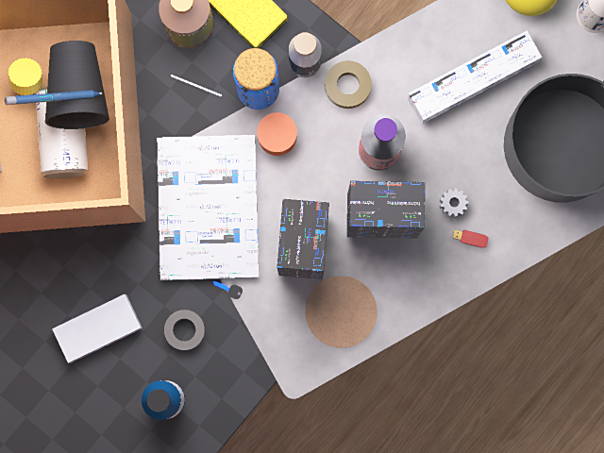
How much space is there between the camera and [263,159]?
7.500 feet

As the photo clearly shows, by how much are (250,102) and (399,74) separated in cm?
22.5

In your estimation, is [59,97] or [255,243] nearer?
[59,97]

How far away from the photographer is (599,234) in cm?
291.1

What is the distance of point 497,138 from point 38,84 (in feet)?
2.137

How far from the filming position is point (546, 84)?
223.2 centimetres

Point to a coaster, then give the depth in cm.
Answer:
[341, 311], 226.1 cm

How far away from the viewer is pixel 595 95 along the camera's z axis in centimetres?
226.8

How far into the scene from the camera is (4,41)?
90.57 inches

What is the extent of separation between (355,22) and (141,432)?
101.8 centimetres

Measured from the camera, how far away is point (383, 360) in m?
2.889

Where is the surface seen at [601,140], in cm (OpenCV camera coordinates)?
(42.6, -12.3, 228.4)

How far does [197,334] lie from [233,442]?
2.214ft

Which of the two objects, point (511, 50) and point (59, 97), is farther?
point (511, 50)

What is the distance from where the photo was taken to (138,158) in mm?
2241

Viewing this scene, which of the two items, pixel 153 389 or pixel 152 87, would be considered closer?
pixel 153 389

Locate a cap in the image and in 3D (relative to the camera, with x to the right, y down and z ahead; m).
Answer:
[25, 76], at (-0.383, -0.207, 2.222)

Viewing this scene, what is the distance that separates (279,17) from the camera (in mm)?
2275

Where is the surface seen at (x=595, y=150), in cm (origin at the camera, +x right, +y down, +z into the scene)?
(41.6, -10.8, 228.2)
